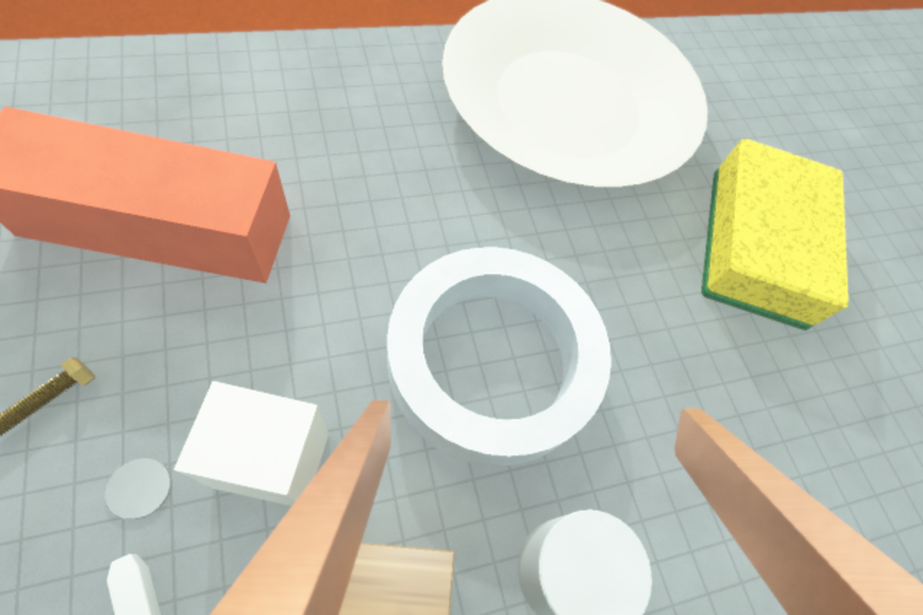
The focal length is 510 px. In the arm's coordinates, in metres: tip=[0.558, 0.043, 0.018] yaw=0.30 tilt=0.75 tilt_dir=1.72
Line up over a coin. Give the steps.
Coin: at (138, 489)
Where the gripper would land, going straight down: (490, 469)
Gap right in the image ≈ -0.152 m
Gap up in the image ≈ -0.017 m
Image right, in the arm's axes = (cos(yaw), sin(yaw)) = (cos(0.30), sin(0.30)) = (0.955, 0.296)
Image up, in the arm's axes = (-sin(yaw), cos(yaw)) = (-0.296, 0.955)
Move = gap right · image right + gap up · image up = -0.152 · (0.955, 0.296) + (-0.017) · (-0.296, 0.955) = (-0.140, -0.061) m
Goal = tip + move = (0.558, 0.043) + (-0.140, -0.061) = (0.418, -0.018) m
Length of the move = √((-0.140)² + (-0.061)²) = 0.153 m
Lined up to begin with (within 0.02 m)? 0.153 ≥ 0.02, so no
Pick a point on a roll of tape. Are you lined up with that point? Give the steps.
Roll of tape: at (536, 298)
Where the gripper would land, going straight down: (490, 469)
Gap right in the image ≈ 0.021 m
Gap up in the image ≈ 0.088 m
Image right, in the arm's axes = (cos(yaw), sin(yaw)) = (cos(0.30), sin(0.30)) = (0.955, 0.296)
Image up, in the arm's axes = (-sin(yaw), cos(yaw)) = (-0.296, 0.955)
Move = gap right · image right + gap up · image up = 0.021 · (0.955, 0.296) + 0.088 · (-0.296, 0.955) = (-0.006, 0.090) m
Goal = tip + move = (0.558, 0.043) + (-0.006, 0.090) = (0.552, 0.133) m
Length of the move = √((-0.006)² + 0.090²) = 0.090 m
Lined up (within 0.02 m)? 0.090 ≥ 0.02, so no
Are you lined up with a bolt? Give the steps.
Bolt: at (38, 399)
Where the gripper would land, going straight down: (490, 469)
Gap right in the image ≈ -0.199 m
Gap up in the image ≈ 0.018 m
Image right, in the arm's axes = (cos(yaw), sin(yaw)) = (cos(0.30), sin(0.30)) = (0.955, 0.296)
Image up, in the arm's axes = (-sin(yaw), cos(yaw)) = (-0.296, 0.955)
Move = gap right · image right + gap up · image up = -0.199 · (0.955, 0.296) + 0.018 · (-0.296, 0.955) = (-0.195, -0.042) m
Goal = tip + move = (0.558, 0.043) + (-0.195, -0.042) = (0.363, 0.001) m
Length of the move = √((-0.195)² + (-0.042)²) = 0.199 m
Lined up (within 0.02 m)? 0.199 ≥ 0.02, so no
